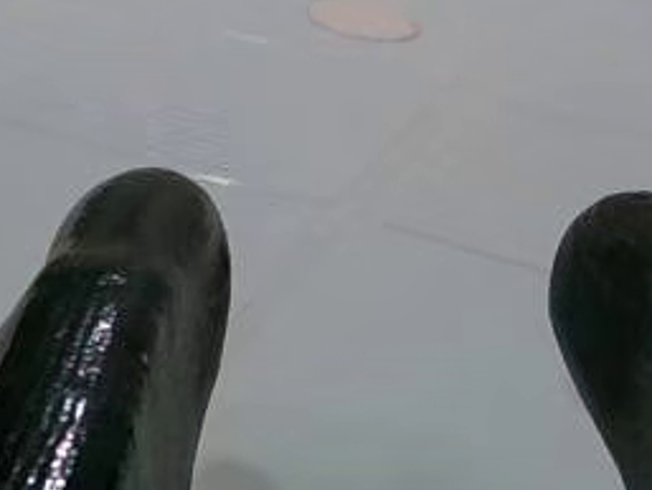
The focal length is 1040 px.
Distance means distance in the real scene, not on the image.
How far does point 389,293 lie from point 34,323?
161mm

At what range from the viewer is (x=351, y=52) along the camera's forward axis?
1.205ft

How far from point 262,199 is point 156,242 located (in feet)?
0.573

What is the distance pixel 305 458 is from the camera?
17.7 centimetres

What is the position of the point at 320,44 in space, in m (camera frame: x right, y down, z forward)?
(-0.002, -0.073, 0.368)

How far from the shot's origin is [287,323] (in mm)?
211

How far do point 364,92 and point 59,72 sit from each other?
0.317 ft

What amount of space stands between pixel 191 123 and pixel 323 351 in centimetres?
10.8

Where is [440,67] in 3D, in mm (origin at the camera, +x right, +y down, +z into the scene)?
(41, -64, 368)

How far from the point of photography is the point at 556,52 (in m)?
0.406

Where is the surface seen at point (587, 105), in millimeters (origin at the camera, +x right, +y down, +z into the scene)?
(91, -49, 356)

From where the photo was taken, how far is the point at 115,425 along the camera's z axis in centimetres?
6.5

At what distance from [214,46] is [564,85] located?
0.128 metres

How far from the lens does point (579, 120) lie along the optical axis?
1.123 ft

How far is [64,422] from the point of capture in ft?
0.209

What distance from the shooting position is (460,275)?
0.239 meters

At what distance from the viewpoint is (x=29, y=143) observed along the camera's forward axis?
0.858ft
